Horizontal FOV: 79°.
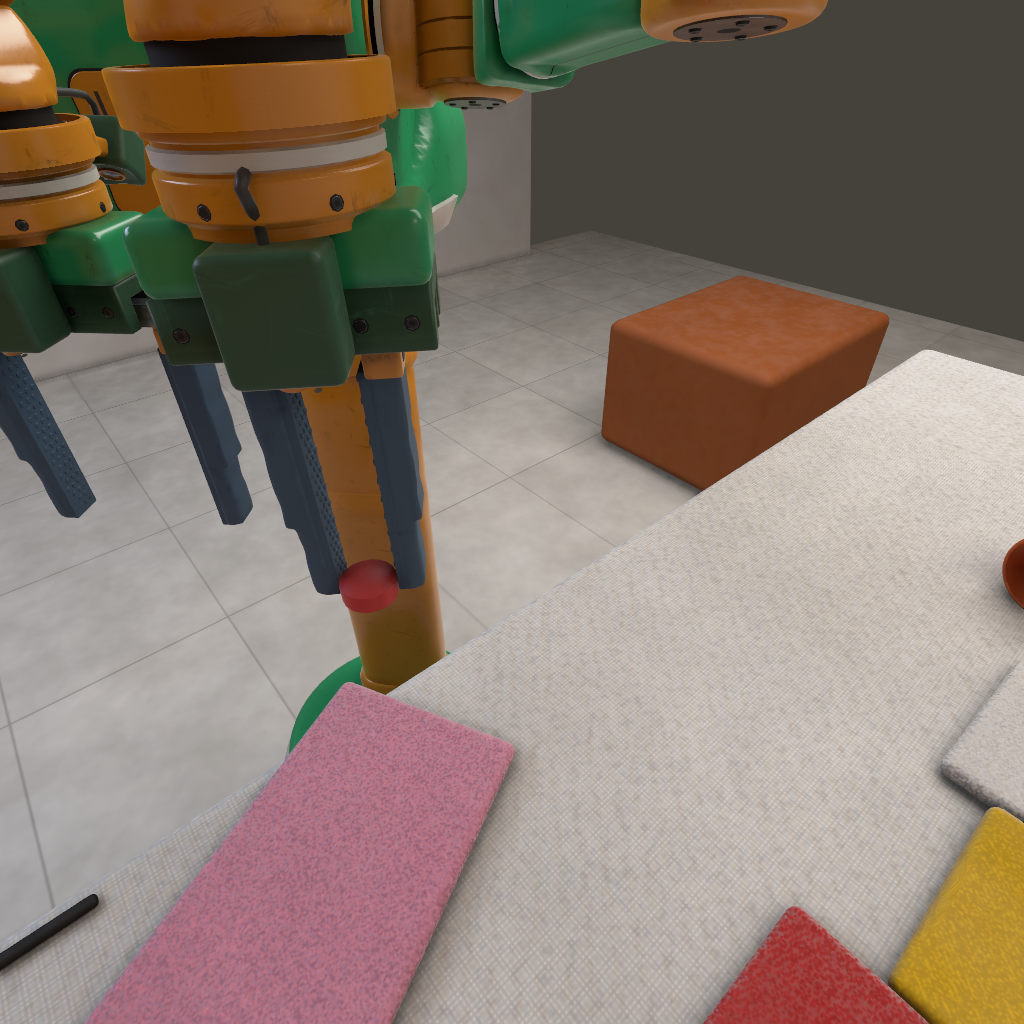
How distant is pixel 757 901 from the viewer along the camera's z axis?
0.352 m

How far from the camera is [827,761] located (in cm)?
41.9

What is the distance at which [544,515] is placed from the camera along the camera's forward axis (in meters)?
1.799

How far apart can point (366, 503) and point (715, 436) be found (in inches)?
47.98

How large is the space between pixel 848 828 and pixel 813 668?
124 millimetres

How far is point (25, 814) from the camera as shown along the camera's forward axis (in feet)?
3.680

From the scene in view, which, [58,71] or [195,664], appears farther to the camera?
[195,664]

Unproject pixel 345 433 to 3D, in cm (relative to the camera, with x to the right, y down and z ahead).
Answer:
(-20.1, -9.5, 74.9)

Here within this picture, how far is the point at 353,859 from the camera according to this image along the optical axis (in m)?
0.360

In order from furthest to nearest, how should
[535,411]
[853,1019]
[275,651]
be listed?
[535,411]
[275,651]
[853,1019]

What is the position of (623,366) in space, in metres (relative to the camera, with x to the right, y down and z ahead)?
(0.342, -0.446, 1.898)

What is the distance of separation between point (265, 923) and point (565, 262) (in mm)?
3866

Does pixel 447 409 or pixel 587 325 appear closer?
pixel 447 409

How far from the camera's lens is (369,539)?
85.2cm

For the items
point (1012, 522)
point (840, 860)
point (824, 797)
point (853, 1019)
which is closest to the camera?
point (853, 1019)

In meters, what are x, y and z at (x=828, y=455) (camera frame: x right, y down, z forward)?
(0.367, -0.066, 0.719)

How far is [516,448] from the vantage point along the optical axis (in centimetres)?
208.9

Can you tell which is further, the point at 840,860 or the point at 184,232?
the point at 840,860

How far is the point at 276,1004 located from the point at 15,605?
1.658m

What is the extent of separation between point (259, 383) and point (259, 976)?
31.5 cm

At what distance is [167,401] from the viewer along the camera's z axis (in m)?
2.381

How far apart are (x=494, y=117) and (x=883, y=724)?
12.057 ft

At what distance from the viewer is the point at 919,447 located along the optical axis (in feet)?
2.396
